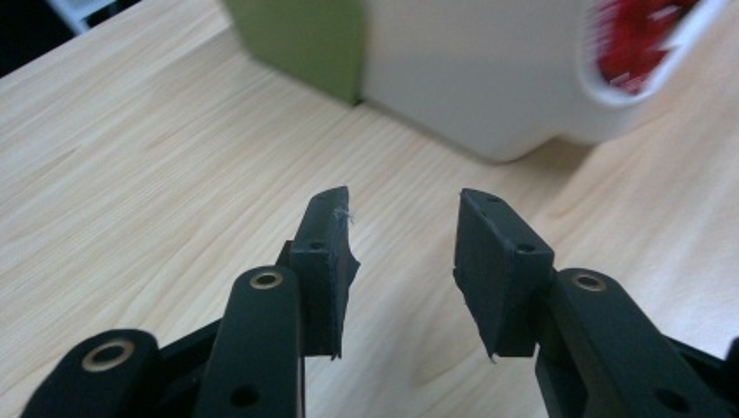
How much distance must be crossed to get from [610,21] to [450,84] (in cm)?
6.5

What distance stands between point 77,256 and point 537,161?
0.804ft

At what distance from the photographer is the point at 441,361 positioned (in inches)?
5.33

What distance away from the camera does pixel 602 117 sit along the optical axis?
0.125 metres

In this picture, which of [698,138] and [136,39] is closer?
[698,138]

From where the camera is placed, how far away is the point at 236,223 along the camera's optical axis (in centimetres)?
19.5

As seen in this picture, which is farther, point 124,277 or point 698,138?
point 124,277

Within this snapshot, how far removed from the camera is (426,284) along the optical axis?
0.154 m

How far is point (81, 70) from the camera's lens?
0.337 m

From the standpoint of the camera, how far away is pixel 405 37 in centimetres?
16.1

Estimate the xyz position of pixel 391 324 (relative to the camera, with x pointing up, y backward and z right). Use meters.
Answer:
(-0.046, -0.147, 0.009)

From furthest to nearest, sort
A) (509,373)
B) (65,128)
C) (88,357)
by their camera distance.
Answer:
(65,128) → (509,373) → (88,357)

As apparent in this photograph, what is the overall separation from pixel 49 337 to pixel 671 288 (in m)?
0.264

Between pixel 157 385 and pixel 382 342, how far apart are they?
9.6 centimetres

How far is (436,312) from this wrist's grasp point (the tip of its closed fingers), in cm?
5.0

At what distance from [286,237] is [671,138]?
0.183 meters

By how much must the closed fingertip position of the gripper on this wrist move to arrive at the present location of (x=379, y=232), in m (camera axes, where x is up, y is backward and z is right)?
(-0.004, -0.061, -0.005)

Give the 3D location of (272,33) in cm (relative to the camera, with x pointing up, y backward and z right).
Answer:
(10.9, -23.4, -5.9)

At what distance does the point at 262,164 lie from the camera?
21.7 cm

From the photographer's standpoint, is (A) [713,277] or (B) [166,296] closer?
(A) [713,277]

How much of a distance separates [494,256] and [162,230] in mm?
184

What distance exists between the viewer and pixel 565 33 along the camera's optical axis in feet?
0.360

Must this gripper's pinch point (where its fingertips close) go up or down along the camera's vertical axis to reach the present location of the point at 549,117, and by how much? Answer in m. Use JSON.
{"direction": "up", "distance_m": 0.040}

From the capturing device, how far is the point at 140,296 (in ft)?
0.590

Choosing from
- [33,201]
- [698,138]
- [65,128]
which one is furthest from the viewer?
[65,128]

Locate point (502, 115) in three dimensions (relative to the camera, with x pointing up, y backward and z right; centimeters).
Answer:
(3.8, -15.4, 5.5)

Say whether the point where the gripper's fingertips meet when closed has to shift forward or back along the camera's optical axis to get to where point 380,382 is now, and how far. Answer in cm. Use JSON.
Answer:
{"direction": "forward", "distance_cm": 2.3}
